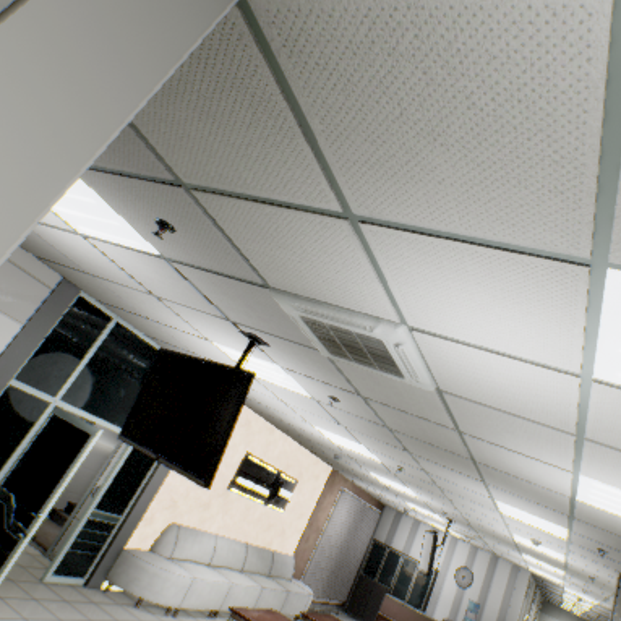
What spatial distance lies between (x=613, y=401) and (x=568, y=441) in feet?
3.32

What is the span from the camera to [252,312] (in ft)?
13.9

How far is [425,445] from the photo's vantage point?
5.76 m

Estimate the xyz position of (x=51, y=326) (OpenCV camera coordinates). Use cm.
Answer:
(-306, 15, 689)

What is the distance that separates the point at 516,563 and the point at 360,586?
4862 mm

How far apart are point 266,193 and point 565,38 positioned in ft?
5.01

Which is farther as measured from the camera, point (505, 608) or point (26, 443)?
point (505, 608)

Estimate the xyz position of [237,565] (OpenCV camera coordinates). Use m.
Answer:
(-1.32, 4.96, 11.05)

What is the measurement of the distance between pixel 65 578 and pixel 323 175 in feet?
26.9

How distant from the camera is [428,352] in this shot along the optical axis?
3.16m

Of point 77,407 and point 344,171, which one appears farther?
point 77,407

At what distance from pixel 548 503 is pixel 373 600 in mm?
12903

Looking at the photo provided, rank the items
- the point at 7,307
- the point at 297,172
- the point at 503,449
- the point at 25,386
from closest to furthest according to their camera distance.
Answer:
the point at 297,172 → the point at 503,449 → the point at 7,307 → the point at 25,386

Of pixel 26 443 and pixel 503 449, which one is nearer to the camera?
pixel 503 449

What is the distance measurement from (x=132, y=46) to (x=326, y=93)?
592mm

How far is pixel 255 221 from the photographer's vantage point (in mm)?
2677

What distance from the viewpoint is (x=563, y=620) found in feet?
94.7

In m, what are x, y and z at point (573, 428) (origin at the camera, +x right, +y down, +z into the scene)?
(1.67, 0.74, 3.13)

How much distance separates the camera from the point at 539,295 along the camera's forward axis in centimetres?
198

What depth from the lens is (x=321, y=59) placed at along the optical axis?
1.46 metres

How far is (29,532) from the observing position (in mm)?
6401

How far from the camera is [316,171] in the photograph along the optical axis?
1986mm

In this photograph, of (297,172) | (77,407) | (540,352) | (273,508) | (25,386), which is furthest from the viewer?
(273,508)
